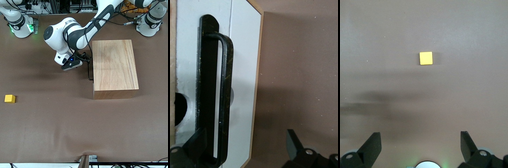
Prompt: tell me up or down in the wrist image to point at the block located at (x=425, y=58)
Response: That's a move up.

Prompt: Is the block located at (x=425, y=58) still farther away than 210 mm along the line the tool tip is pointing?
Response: yes

